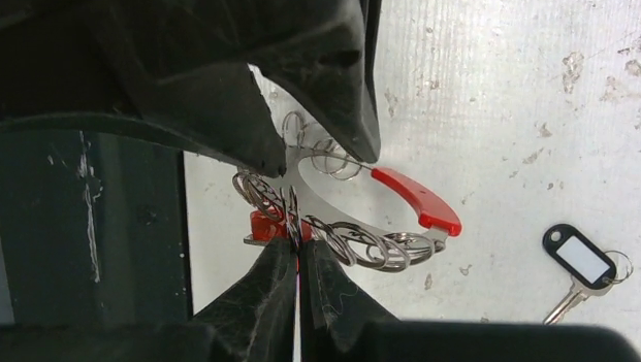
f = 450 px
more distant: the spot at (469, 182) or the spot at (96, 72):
The spot at (469, 182).
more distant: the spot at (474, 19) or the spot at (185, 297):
The spot at (185, 297).
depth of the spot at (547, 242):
27.2 cm.
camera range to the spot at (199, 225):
29.2 cm.
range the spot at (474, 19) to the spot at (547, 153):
8.8 cm.
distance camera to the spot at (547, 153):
26.3 cm.
